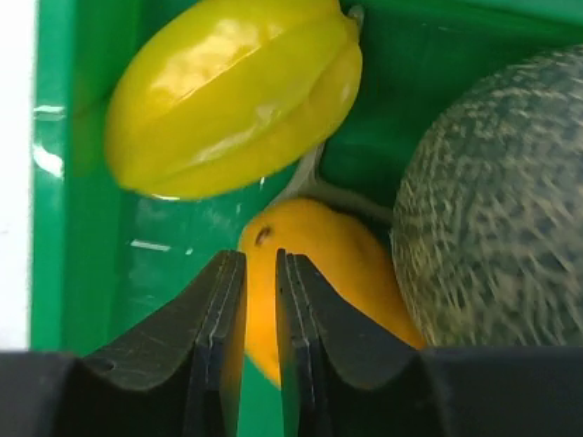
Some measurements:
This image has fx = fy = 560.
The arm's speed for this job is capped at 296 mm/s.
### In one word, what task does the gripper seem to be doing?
Picking

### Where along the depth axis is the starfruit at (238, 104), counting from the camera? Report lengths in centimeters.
16.6 centimeters.

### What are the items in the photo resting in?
They are resting in a green bin with smooth, shiny sides.

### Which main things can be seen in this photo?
Ridged yellow fruit, orange fruit, rough-skinned round item, green bin, black gripper

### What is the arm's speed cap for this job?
296 mm/s

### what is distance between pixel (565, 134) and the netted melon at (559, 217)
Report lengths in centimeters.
1.9 centimeters.

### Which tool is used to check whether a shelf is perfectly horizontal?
A spirit level

